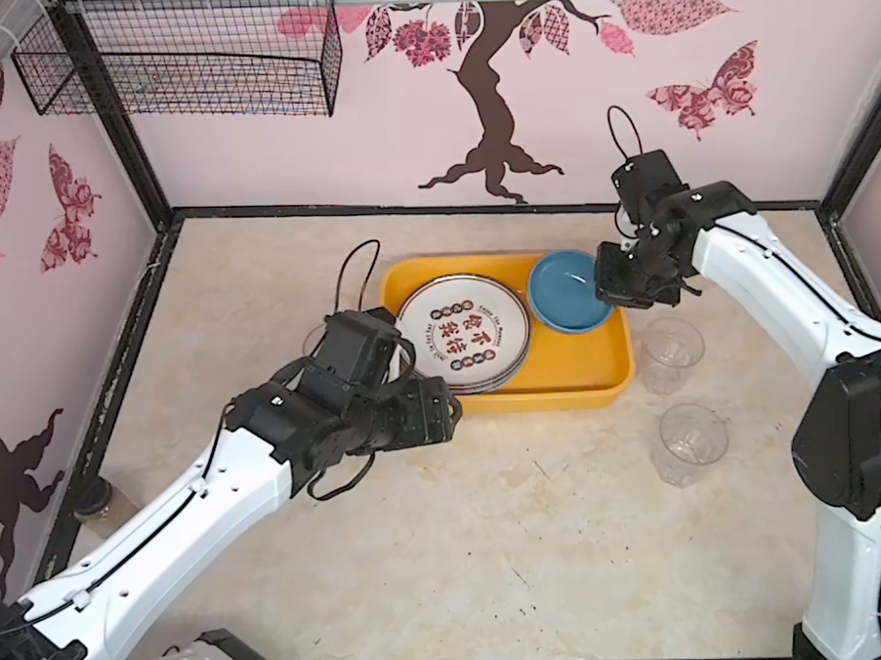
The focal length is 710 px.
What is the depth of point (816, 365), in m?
0.550
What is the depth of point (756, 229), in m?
0.638
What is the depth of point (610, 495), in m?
0.914
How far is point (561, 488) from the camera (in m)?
0.927
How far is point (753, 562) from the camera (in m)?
0.862
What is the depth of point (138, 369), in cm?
105.5
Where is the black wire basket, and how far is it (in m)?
(245, 55), 0.811 m
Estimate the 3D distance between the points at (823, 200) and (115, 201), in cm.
120.9
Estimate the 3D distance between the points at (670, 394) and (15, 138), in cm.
92.7
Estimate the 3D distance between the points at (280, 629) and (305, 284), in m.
0.518
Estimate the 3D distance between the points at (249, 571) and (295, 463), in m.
0.407
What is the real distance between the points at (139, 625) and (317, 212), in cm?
88.5
